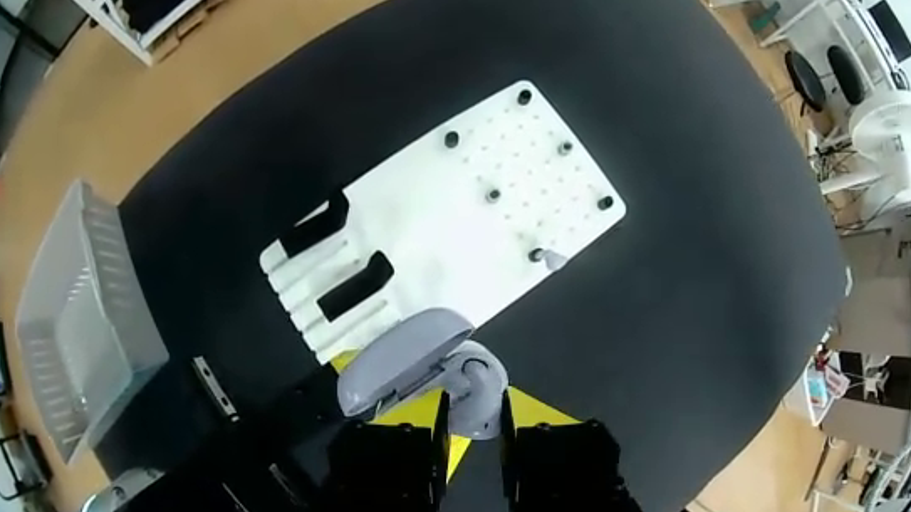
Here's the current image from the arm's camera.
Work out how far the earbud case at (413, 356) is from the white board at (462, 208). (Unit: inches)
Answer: roughly 8.2 inches
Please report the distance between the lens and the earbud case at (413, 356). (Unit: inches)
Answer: roughly 3.7 inches
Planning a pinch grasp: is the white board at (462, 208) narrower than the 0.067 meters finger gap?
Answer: no
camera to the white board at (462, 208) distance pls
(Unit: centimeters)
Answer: roughly 28.9 centimeters
